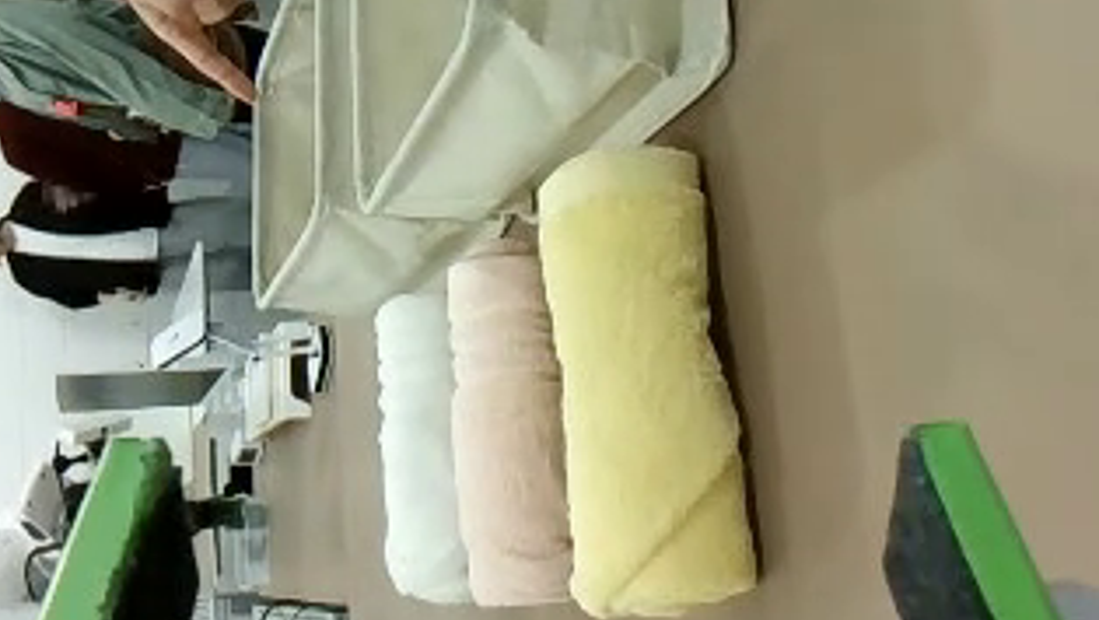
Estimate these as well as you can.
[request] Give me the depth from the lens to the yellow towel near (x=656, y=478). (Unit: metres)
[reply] 0.532 metres.
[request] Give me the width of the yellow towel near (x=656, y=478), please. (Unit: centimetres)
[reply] 7.2 centimetres.
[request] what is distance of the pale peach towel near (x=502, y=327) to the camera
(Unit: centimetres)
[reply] 72.0 centimetres.
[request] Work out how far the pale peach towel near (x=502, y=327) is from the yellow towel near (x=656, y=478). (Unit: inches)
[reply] 8.1 inches.
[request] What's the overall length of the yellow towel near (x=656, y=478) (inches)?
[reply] 8.2 inches.
